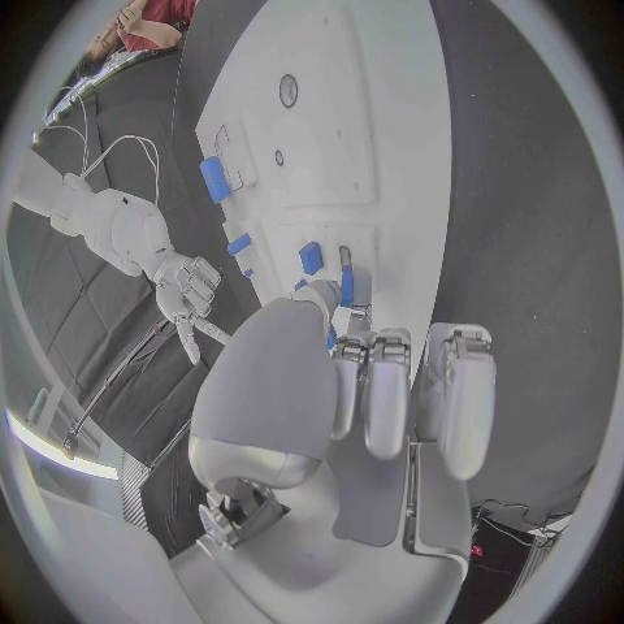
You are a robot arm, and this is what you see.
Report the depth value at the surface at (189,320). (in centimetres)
26.5 cm
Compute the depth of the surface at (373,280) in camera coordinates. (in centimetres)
14.4 cm
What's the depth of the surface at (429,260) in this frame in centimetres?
10.2 cm
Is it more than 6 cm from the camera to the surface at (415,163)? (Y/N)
Y
